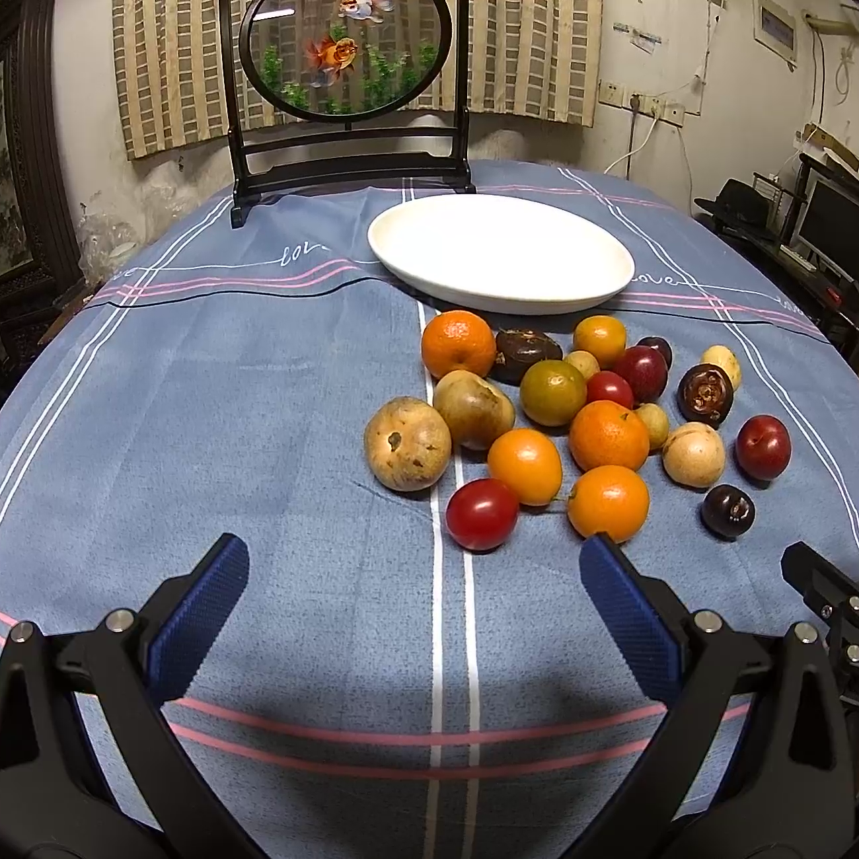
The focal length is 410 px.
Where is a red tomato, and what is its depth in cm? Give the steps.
Position in the image: (482, 514)
Edges: (459, 545), (505, 483)
Size in pixels = sqrt((505 - 459)^2 + (545 - 483)^2) = 77 px
Actual size ≈ 3.3 cm
Depth = focal length * actual size / size in pixels = 410 * 3.3 / 77 = 17.6 cm
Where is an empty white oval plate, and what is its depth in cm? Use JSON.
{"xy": [498, 261], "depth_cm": 36.6}
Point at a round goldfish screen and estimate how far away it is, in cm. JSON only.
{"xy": [346, 99], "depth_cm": 44.9}
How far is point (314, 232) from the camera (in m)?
0.424
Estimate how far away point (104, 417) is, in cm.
23.4
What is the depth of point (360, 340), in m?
0.286
